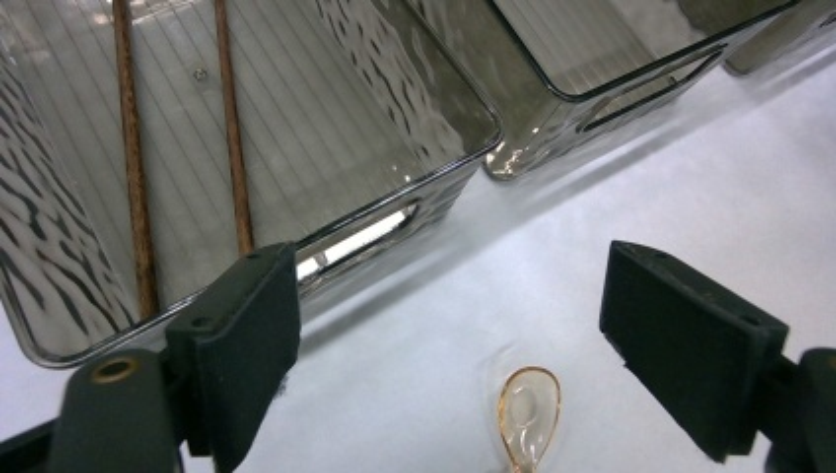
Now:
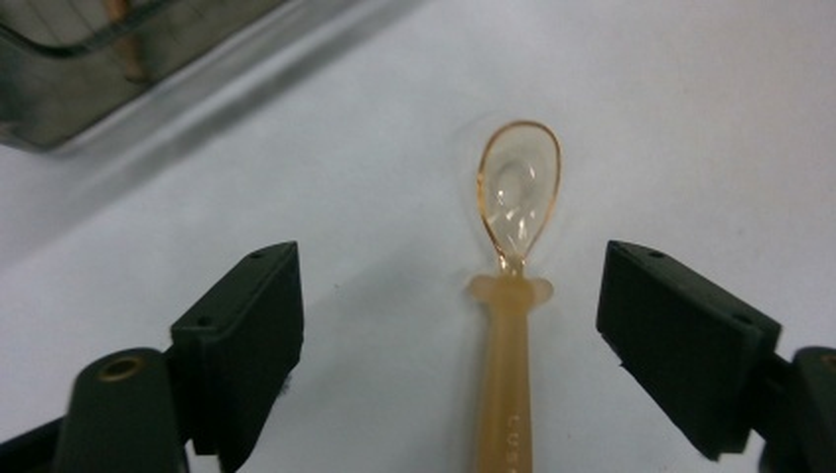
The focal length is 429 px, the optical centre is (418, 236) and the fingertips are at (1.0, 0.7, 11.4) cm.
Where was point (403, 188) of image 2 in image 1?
[441, 406]
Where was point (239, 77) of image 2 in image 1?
[324, 312]
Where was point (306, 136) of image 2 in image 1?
[370, 361]
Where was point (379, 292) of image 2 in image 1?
out of view
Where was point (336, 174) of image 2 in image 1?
[390, 392]
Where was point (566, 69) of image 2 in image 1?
[562, 319]
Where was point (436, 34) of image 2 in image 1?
[469, 286]
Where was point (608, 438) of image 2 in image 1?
out of view
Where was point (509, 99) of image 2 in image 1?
[520, 337]
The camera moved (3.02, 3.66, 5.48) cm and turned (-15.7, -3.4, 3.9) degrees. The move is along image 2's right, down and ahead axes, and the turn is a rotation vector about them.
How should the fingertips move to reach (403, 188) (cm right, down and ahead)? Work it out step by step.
Same point in image 1: (441, 406)
Lens distortion: small
Without the rotation = (441, 406) rotated by (15.7, 3.4, -3.9) degrees = (471, 278)
Parallax in y = 278 - 188 = 90 px
Pixels from centre = 278 - 236 = 42 px
Depth = (focal length · move down - pixels from centre · move ahead) / parallax = (429 · 3.66 - 42 · 5.48) / 90 = (1570.14 - 230.16) / 90 = 1339.98 / 90 = 14.9 cm
Right of the camera = (x - centre x) · depth / focal length = (403 - 418) · 14.9 / 429 = -0.5 cm
Down from the camera = (y - centre y) · depth / focal length = (188 - 236) · 14.9 / 429 = -1.7 cm
From the fingertips = (right, down, depth) - fingertips = (-0.5, -1.7, 14.9) - (1.0, 0.7, 11.4) = (-1.5, -2.4, 3.5) cm
Between the fingers? no
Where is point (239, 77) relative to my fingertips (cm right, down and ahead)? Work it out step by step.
Same point in image 1: (324, 312)
Lens distortion: small
Without the rotation = (324, 312) rotated by (15.7, 3.4, -3.9) degrees = (353, 199)
Parallax in y = 199 - 77 = 122 px
Pixels from centre = 199 - 236 = -37 px
Depth = (focal length · move down - pixels from centre · move ahead) / parallax = (429 · 3.66 - (-37) · 5.48) / 122 = (1570.14 - (-202.76)) / 122 = 1772.9 / 122 = 14.5 cm
Right of the camera = (x - centre x) · depth / focal length = (239 - 418) · 14.5 / 429 = -6.1 cm
Down from the camera = (y - centre y) · depth / focal length = (77 - 236) · 14.5 / 429 = -5.4 cm
From the fingertips = (right, down, depth) - fingertips = (-6.1, -5.4, 14.5) - (1.0, 0.7, 11.4) = (-7.1, -6.1, 3.1) cm
Between the fingers? no
